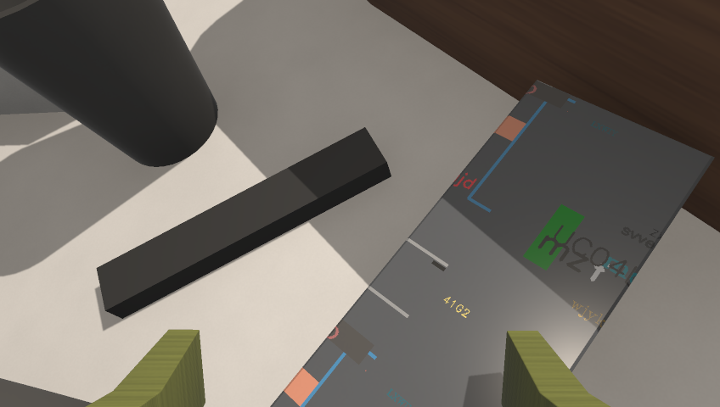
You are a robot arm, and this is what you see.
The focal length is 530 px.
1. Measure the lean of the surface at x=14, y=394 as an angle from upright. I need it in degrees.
1
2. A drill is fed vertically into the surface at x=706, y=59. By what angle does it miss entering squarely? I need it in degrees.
90
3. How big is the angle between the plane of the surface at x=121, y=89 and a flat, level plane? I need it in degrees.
84
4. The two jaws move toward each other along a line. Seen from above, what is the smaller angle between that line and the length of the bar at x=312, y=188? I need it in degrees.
26
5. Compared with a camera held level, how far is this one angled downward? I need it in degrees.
59
